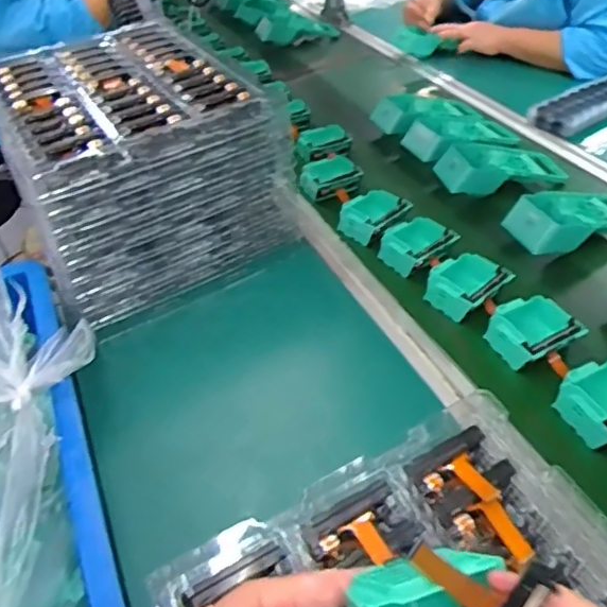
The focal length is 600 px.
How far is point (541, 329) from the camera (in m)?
0.604
